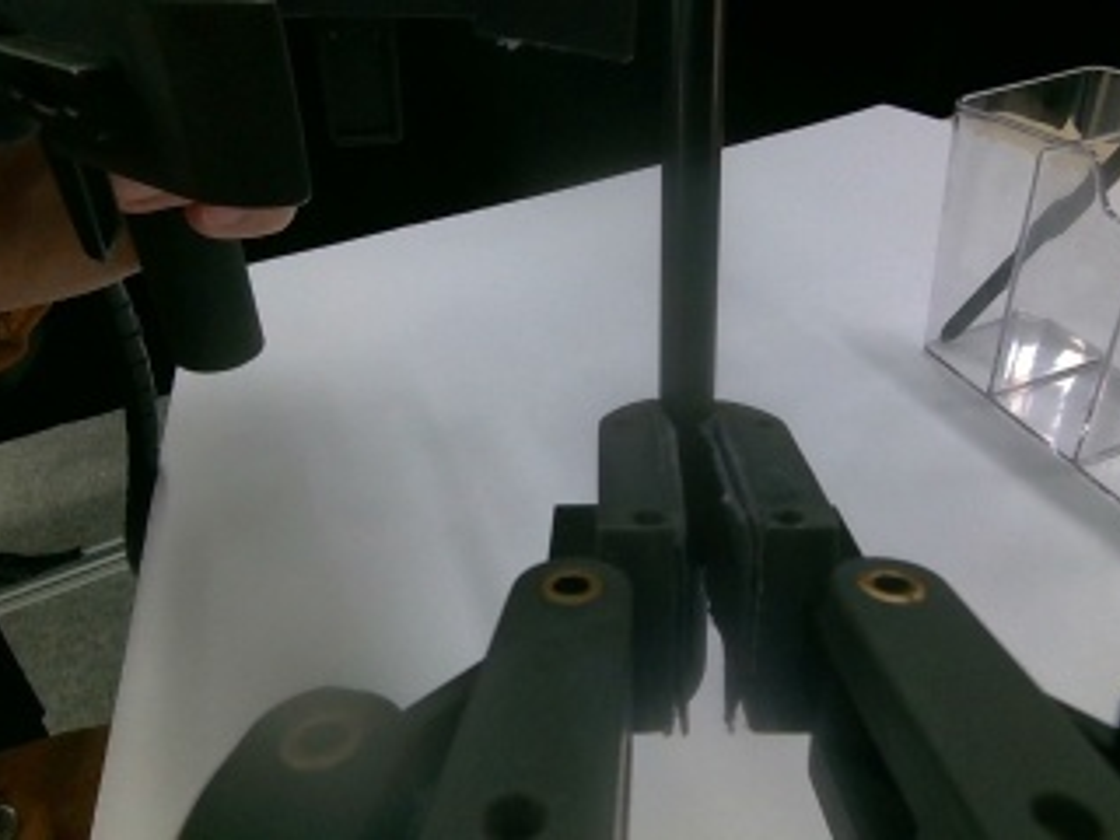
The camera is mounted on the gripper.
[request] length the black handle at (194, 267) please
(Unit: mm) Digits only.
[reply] 41
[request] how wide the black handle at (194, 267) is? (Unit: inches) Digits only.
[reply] 0.9
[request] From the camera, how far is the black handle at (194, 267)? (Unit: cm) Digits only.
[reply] 18.3
